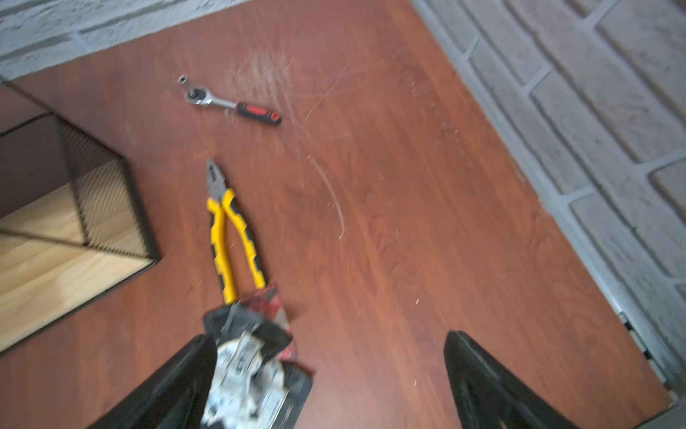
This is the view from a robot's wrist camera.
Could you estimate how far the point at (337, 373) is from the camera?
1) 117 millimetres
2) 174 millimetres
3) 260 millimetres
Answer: 3
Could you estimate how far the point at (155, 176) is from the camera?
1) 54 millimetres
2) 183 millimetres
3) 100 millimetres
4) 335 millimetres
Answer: 4
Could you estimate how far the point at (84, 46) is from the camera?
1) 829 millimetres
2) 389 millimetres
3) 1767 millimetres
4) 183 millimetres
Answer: 2
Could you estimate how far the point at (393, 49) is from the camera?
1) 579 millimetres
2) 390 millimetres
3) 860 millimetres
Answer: 2
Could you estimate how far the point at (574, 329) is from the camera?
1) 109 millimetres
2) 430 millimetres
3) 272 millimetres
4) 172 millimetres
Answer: 3
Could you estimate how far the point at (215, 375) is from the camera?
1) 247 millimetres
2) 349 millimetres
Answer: 1
